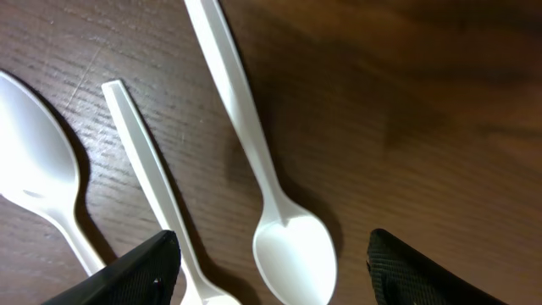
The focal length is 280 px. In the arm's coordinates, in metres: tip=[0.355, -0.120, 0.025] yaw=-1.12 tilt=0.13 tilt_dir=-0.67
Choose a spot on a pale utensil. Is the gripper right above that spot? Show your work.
Pale utensil: pixel (158, 193)
Spot straight below the gripper: (259, 198)
Gap right in the image ≈ -0.046 m
Gap up in the image ≈ 0.004 m
Image right, in the arm's axes = (cos(yaw), sin(yaw)) = (cos(-1.12), sin(-1.12)) = (0.436, -0.900)
Image up, in the arm's axes = (-sin(yaw), cos(yaw)) = (0.900, 0.436)
Move = gap right × image right + gap up × image up = -0.046 × (0.436, -0.900) + 0.004 × (0.900, 0.436) = (-0.016, 0.043) m
Target = tip + move = (0.355, -0.120) + (-0.016, 0.043) = (0.339, -0.077) m
Distance to move = √((-0.016)² + 0.043²) = 0.046 m
Lined up (within 0.02 m)? 0.046 ≥ 0.02, so no
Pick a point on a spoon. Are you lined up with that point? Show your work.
Spoon: pixel (38, 162)
Spot straight below the gripper: (259, 198)
Gap right in the image ≈ -0.092 m
Gap up in the image ≈ 0.020 m
Image right, in the arm's axes = (cos(yaw), sin(yaw)) = (cos(-1.12), sin(-1.12)) = (0.436, -0.900)
Image up, in the arm's axes = (-sin(yaw), cos(yaw)) = (0.900, 0.436)
Move = gap right × image right + gap up × image up = -0.092 × (0.436, -0.900) + 0.020 × (0.900, 0.436) = (-0.022, 0.092) m
Target = tip + move = (0.355, -0.120) + (-0.022, 0.092) = (0.333, -0.028) m
Distance to move = √((-0.022)² + 0.092²) = 0.095 m
Lined up (within 0.02 m)? 0.095 ≥ 0.02, so no
